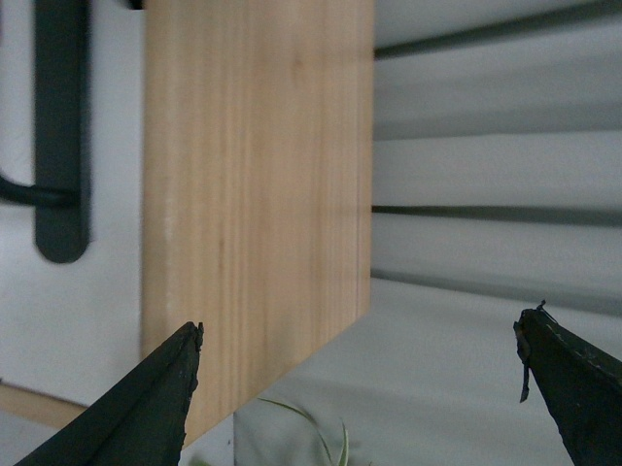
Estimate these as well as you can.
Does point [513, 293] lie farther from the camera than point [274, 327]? Yes
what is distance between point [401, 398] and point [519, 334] 34.8 cm
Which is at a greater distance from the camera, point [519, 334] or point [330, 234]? Point [330, 234]
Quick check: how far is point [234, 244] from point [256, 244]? 1.8 cm
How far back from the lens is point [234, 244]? 16.8 cm
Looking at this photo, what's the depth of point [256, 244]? 18.4 cm
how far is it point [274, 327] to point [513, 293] 25.7 cm
